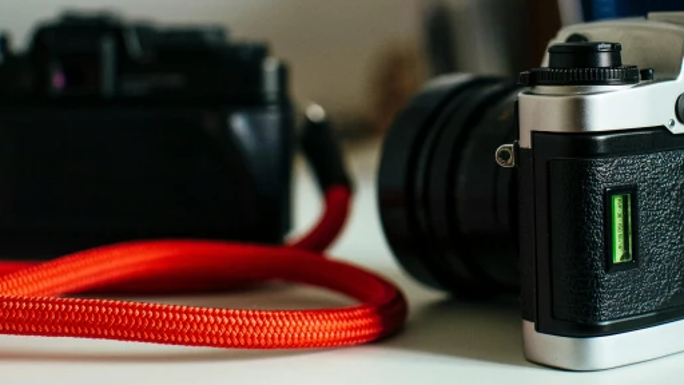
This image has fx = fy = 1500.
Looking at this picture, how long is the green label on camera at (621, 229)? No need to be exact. 20 millimetres.
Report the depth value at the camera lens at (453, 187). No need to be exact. 482 millimetres.
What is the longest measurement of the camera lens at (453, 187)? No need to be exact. 71 millimetres.
